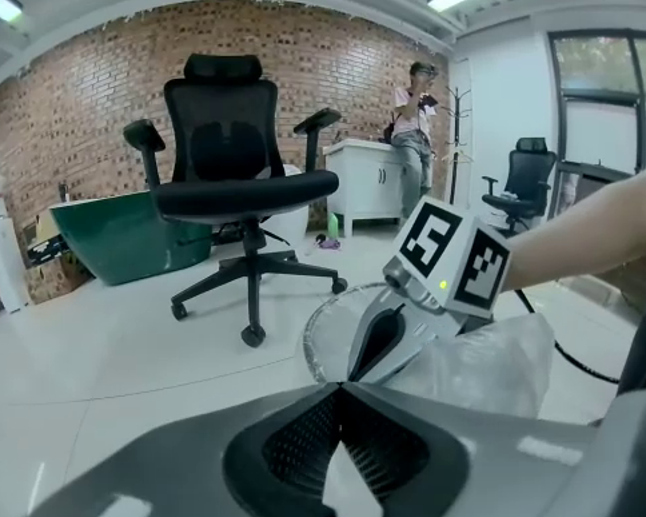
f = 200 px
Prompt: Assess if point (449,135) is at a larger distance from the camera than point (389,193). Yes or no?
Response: yes

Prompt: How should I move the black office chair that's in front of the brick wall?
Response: Hold it by the backrest or armrests and roll it gently on its casters.

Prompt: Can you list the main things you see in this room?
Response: Office chairs, green tub, white cabinet, coat rack, person, gripper

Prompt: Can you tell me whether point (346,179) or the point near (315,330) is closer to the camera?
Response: point near (315,330)

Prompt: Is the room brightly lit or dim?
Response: Brightly lit

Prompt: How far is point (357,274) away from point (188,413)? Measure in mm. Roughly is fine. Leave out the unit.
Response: 857

